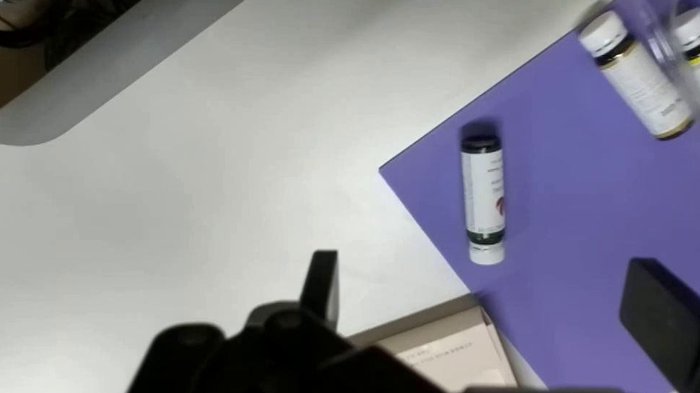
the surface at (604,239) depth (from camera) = 0.341 m
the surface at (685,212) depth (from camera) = 0.330 m
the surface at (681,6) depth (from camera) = 0.289 m
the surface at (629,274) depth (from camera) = 0.153 m
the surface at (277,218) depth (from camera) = 0.357 m
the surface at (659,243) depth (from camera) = 0.339 m
